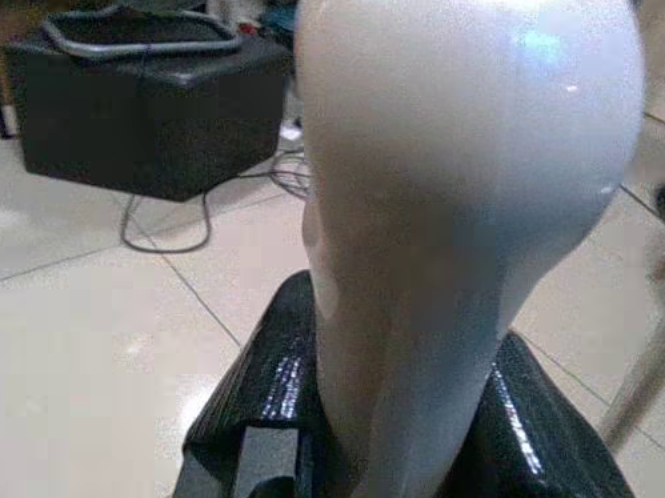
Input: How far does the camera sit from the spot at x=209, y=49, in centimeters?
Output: About 109.1 centimeters from the camera.
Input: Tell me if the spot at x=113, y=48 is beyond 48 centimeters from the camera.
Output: yes
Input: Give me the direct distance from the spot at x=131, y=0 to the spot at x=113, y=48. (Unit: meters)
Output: Approximately 0.094 meters.
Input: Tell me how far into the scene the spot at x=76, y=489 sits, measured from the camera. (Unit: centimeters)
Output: Close to 70.2 centimeters.
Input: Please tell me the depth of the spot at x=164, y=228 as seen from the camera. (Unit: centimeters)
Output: I'd say 109.1 centimeters.
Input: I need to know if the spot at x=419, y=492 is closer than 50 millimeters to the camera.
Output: no
